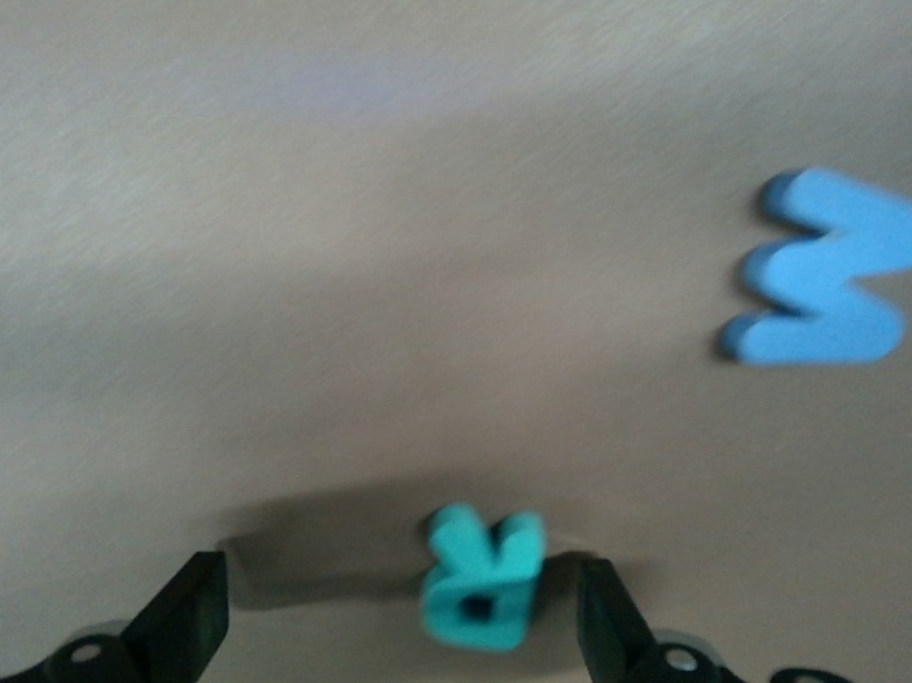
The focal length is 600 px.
What translation, sideways and vertical only, points the jaws at the W-shaped letter near x=874, y=231?
(a) left by 9.4 cm / down by 9.1 cm (b) right by 9.4 cm / up by 9.1 cm (c) left by 9.4 cm / up by 9.1 cm (d) right by 9.4 cm / down by 9.1 cm
Answer:
(b)
